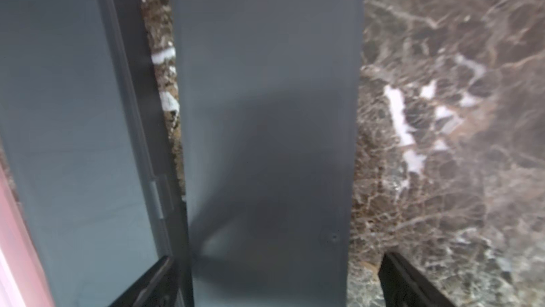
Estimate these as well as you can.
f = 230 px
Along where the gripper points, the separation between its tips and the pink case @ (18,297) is 0.018 metres.
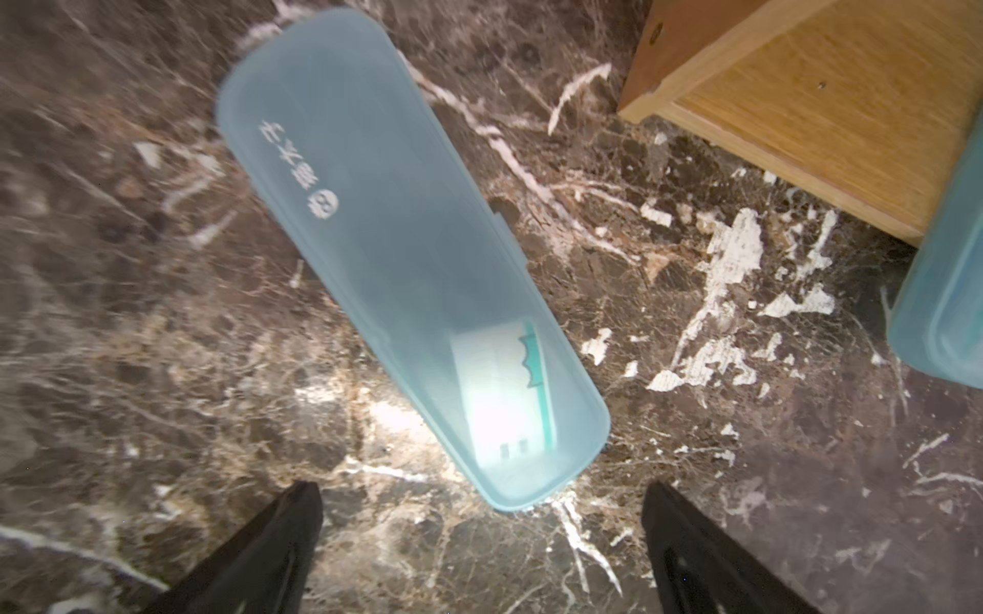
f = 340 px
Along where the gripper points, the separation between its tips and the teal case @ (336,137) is 0.090 metres.
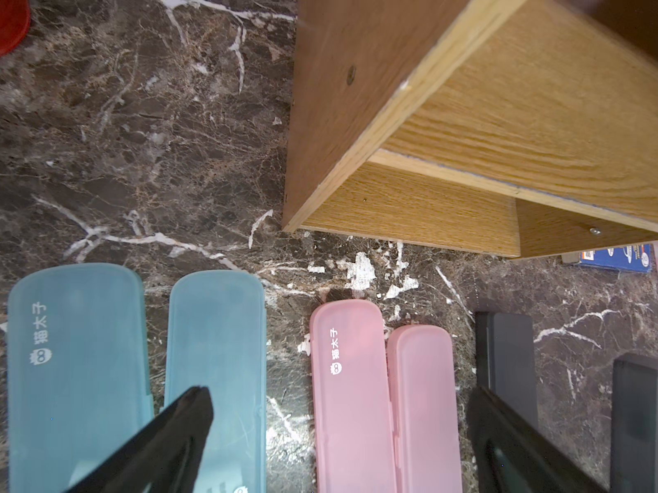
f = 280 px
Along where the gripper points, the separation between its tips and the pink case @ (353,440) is 0.088 metres.
